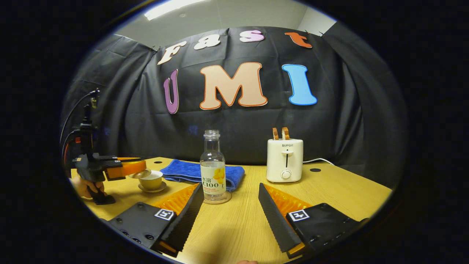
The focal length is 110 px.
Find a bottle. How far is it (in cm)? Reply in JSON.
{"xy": [212, 158], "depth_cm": 25.8}
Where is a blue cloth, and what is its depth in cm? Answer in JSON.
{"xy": [184, 171], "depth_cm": 40.2}
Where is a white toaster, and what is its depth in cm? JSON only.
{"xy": [284, 149], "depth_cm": 33.6}
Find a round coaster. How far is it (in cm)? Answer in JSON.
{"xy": [222, 201], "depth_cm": 25.1}
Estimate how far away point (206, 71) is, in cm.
53.3
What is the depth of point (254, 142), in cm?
57.5
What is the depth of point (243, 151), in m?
0.596
